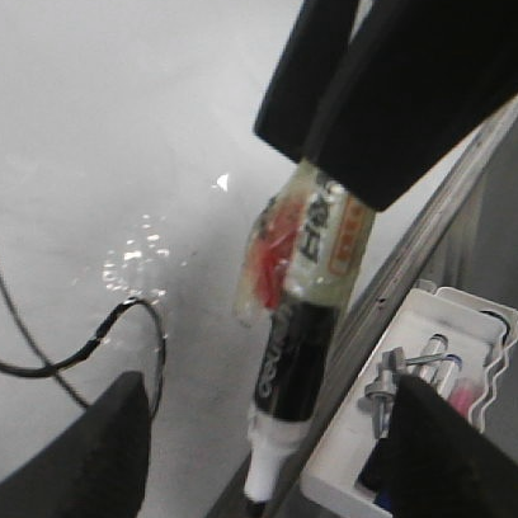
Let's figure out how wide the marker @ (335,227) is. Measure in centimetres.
1.2cm
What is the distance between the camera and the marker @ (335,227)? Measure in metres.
0.127m
